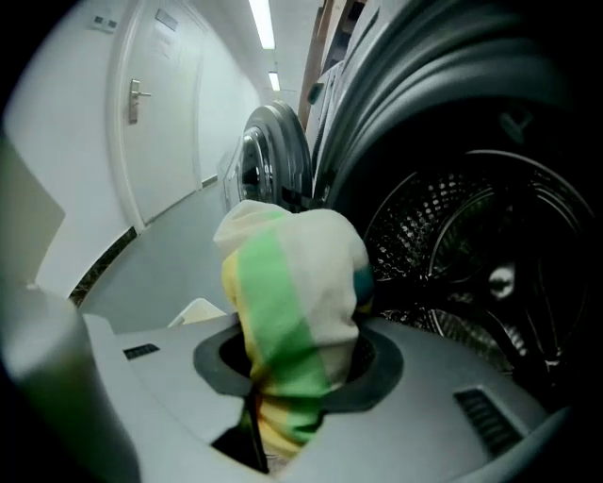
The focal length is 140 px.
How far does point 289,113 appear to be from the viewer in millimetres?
232

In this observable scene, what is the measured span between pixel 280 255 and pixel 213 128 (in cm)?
250.6

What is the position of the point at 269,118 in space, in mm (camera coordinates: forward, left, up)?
(259, 72, 270)

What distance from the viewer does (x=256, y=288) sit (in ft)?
0.20

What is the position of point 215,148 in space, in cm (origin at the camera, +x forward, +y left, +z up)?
(175.9, 132.4, 137.9)

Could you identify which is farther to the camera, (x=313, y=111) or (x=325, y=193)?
(x=313, y=111)

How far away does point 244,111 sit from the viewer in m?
2.40

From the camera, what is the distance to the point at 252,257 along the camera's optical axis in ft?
0.22

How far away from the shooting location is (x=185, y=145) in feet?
3.65

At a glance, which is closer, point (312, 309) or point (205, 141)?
point (312, 309)

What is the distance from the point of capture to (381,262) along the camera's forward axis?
37.8 centimetres

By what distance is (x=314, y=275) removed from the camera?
63mm

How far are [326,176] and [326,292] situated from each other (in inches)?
8.38

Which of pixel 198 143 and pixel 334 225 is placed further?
pixel 198 143

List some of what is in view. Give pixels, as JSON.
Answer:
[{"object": "drum", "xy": [452, 246]}]

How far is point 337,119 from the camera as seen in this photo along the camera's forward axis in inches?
5.94

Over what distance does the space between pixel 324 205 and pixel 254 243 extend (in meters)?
0.18

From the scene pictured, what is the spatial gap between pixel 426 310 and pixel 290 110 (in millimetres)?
686
